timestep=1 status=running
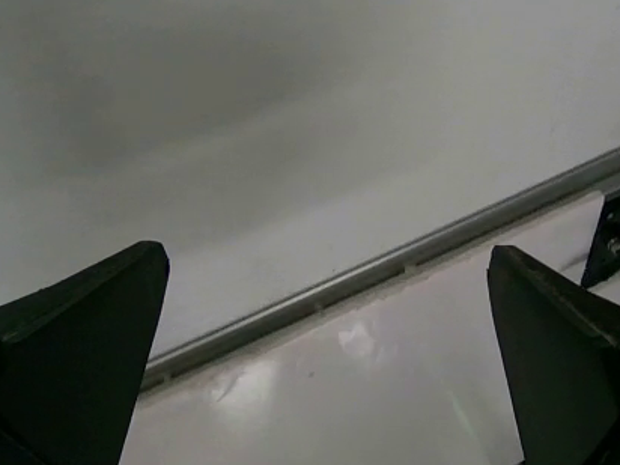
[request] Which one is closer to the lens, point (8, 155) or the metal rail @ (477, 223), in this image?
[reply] point (8, 155)
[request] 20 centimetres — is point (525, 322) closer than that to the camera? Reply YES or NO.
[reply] YES
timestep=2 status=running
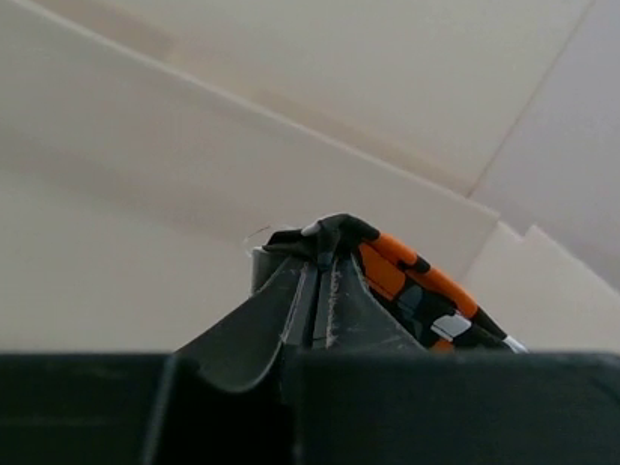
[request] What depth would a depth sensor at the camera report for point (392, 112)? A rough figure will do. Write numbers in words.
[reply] one hundred seven centimetres
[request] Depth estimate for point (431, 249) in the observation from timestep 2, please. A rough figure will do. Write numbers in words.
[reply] one hundred eighteen centimetres
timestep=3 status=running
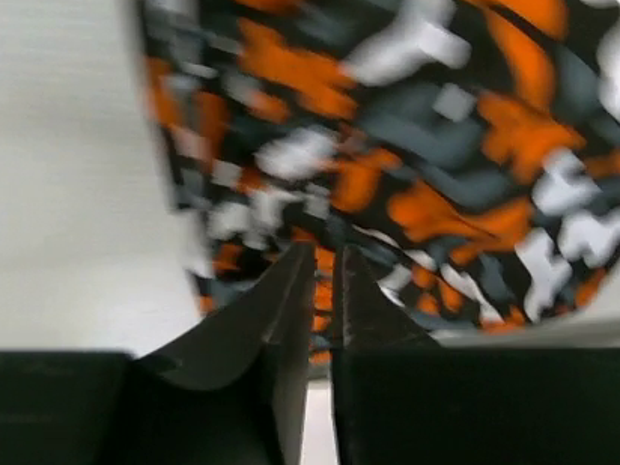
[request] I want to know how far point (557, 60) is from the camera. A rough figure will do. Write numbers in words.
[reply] twenty-one centimetres
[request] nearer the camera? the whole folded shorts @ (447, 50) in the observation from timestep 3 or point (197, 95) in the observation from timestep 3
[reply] the whole folded shorts @ (447, 50) in the observation from timestep 3
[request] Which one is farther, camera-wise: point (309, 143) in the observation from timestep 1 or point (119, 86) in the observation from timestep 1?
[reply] point (309, 143) in the observation from timestep 1
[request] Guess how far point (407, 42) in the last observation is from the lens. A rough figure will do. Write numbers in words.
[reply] twenty-one centimetres
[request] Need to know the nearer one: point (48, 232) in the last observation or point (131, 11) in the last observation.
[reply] point (131, 11) in the last observation
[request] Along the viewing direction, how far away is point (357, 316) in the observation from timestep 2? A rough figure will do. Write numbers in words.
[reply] ten centimetres
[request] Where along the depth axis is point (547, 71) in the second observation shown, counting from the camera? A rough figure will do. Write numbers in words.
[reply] one hundred fourteen centimetres
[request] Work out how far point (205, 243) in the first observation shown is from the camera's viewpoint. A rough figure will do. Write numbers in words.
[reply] twenty-seven centimetres
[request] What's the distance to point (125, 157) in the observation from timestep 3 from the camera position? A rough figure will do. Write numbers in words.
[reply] twenty-seven centimetres
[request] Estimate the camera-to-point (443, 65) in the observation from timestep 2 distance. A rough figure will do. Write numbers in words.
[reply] one hundred six centimetres
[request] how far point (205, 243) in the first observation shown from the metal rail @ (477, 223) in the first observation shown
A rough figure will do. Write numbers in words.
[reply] seventeen centimetres
